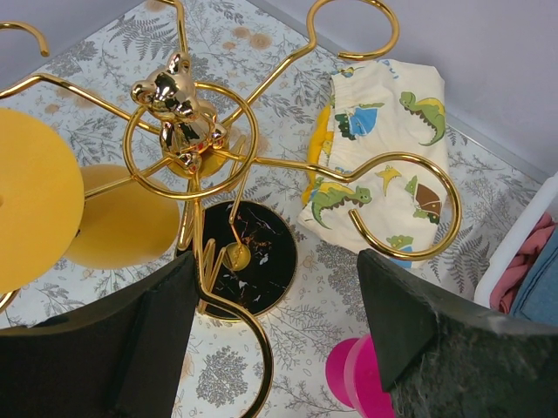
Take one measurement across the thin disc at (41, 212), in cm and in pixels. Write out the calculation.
Actual size ~ 6.0 cm
Opposite edges: (41, 123), (41, 274)
Size in pixels = 274 - 123 = 151 px
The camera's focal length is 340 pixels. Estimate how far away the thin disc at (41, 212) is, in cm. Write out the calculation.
Distance = focal length * actual size / size in pixels = 340 * 6.0 / 151 = 13.5 cm
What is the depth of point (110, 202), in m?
0.206
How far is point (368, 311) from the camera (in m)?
0.136
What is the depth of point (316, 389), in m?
0.387
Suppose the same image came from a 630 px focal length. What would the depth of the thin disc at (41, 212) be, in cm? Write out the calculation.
Distance = focal length * actual size / size in pixels = 630 * 6.0 / 151 = 25.0 cm
